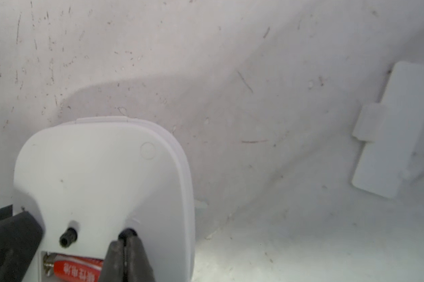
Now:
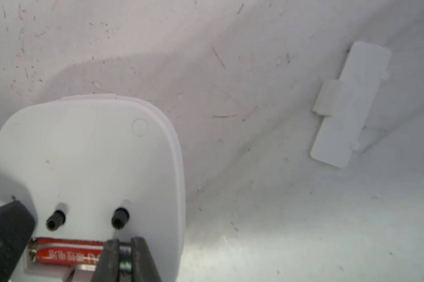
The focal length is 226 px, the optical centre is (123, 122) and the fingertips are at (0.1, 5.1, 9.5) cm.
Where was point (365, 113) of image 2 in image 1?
[414, 139]
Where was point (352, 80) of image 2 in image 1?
[397, 103]
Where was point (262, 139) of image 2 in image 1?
[296, 165]
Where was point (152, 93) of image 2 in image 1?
[177, 119]
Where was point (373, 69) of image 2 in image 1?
[421, 91]
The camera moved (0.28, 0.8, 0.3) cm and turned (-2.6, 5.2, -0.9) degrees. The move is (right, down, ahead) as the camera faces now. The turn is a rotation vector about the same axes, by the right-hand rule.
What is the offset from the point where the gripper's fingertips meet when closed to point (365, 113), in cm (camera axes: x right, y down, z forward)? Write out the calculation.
In image 1: (414, 139)
Lens distortion: small, but non-square pixels can throw off triangulation
Estimated depth ≈ 11.1 cm
Right of the camera = (x - centre x) * depth / focal length = (365 - 123) * 11.1 / 226 = 11.9 cm
Down from the camera = (y - centre y) * depth / focal length = (113 - 122) * 11.1 / 226 = -0.4 cm
From the fingertips = (right, down, depth) - fingertips = (11.9, -0.4, 11.1) - (0.1, 5.1, 9.5) = (11.8, -5.5, 1.6) cm
Between the fingers? no
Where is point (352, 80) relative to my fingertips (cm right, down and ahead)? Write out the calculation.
In image 1: (397, 103)
Lens distortion: small, but non-square pixels can throw off triangulation
Estimated depth ≈ 11.1 cm
Right of the camera ≈ 11.3 cm
Down from the camera ≈ -1.9 cm
From the fingertips = (right, down, depth) - fingertips = (11.3, -1.9, 11.1) - (0.1, 5.1, 9.5) = (11.2, -7.0, 1.6) cm
Between the fingers? no
